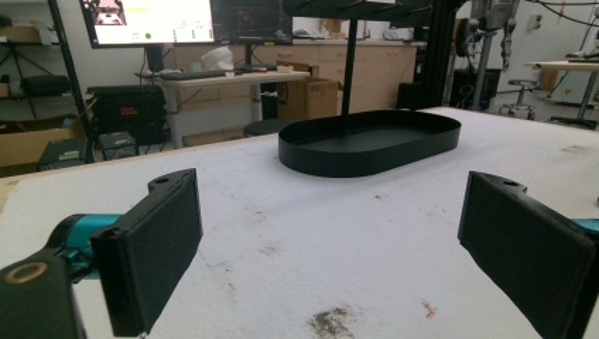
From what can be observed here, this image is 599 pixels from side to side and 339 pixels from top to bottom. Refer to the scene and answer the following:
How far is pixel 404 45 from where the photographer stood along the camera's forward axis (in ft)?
9.513

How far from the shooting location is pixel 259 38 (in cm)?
188.3

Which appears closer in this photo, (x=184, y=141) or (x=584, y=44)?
(x=184, y=141)

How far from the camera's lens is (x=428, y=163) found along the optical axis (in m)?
0.414

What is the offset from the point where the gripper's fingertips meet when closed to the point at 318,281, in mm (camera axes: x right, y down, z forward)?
(3, 65, 84)

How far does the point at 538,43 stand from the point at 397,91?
141.0 cm

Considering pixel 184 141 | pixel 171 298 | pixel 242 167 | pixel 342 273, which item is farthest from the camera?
pixel 184 141

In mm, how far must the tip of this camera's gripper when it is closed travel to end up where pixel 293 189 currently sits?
220

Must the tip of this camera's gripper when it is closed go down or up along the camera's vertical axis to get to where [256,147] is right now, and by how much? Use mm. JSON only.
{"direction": "up", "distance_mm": 42}

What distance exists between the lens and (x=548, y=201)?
1.005 ft

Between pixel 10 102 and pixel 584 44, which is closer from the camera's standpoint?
pixel 10 102

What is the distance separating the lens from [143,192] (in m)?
0.325

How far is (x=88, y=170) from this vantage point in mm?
388

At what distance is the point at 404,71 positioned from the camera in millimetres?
3000

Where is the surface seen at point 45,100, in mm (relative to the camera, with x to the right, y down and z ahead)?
(-1997, -541, 2392)

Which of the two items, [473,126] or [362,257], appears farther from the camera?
[473,126]

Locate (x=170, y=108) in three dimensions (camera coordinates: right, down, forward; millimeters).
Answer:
(-746, -356, 1763)

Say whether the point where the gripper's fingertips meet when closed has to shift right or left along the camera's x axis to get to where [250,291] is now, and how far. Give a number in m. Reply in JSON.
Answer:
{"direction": "left", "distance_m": 0.040}

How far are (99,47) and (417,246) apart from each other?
1.726m

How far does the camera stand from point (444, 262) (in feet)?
0.709

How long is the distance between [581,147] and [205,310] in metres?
0.599

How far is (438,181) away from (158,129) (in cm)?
210.2

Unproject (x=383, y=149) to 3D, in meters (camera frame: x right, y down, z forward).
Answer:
(0.098, -0.024, 0.360)

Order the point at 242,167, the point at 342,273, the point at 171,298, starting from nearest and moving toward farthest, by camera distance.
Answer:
the point at 171,298, the point at 342,273, the point at 242,167

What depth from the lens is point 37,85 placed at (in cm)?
226.6

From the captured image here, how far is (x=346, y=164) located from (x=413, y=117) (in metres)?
0.270

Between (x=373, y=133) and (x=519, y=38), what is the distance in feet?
11.314
